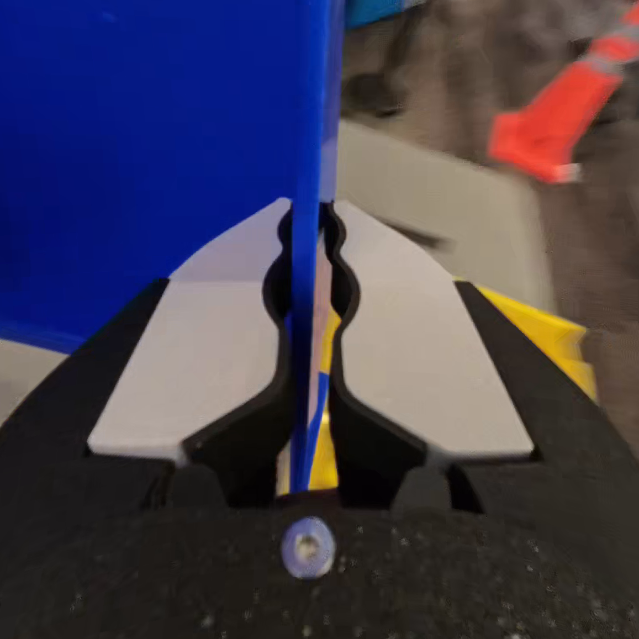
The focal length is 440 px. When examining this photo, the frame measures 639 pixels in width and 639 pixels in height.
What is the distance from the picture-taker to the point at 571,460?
2.65 inches

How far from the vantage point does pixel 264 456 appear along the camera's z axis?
8.0 cm

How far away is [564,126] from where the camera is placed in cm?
162.3

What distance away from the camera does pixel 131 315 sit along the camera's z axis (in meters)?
0.09

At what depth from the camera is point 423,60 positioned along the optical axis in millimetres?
1921

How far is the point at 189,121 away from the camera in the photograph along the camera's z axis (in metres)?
0.16

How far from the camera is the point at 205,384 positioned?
75 millimetres

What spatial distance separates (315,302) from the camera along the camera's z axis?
11.9cm

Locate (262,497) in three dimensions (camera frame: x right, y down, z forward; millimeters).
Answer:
(-34, 98, 281)

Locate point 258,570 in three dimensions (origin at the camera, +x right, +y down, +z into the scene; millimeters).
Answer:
(-7, 26, 53)

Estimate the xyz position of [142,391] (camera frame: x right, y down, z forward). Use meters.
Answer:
(-0.028, 0.010, 0.073)

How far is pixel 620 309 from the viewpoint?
1581mm

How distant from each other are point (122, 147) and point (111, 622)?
174 mm
